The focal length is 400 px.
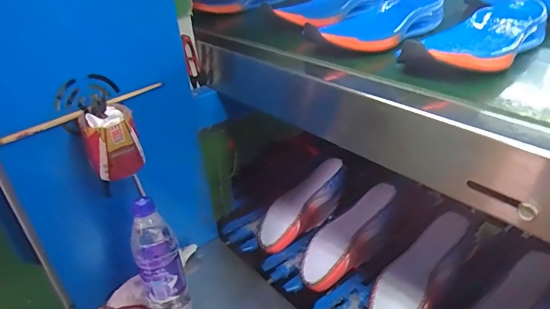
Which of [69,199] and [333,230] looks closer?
[69,199]

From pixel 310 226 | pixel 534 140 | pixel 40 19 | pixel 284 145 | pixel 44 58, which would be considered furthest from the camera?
pixel 284 145

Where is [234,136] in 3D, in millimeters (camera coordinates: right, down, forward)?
(-83, -36, 807)

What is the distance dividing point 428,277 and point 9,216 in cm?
69.7

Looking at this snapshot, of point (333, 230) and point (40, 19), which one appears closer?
point (40, 19)

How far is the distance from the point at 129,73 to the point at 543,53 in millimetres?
711

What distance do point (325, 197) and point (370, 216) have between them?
118 mm

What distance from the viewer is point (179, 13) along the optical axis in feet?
2.042

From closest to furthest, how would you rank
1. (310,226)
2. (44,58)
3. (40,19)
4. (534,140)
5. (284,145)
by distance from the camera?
1. (534,140)
2. (40,19)
3. (44,58)
4. (310,226)
5. (284,145)

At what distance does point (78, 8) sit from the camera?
58.9cm

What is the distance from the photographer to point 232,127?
2.534 ft

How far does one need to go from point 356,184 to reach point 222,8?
1.540 feet

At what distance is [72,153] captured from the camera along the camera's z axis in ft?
1.959

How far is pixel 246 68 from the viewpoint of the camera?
676 millimetres

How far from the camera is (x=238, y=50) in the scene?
65.6 cm

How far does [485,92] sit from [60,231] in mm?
673

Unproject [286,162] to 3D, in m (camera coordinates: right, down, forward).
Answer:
(0.029, 0.021, 1.038)

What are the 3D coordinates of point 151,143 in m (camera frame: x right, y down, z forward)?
(-0.204, -0.018, 0.657)

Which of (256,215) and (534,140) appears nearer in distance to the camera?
(534,140)

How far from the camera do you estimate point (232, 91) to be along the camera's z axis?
2.332 feet

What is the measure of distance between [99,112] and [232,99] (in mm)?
248

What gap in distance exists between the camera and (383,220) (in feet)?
2.467

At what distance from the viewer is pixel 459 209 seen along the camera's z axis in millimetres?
906
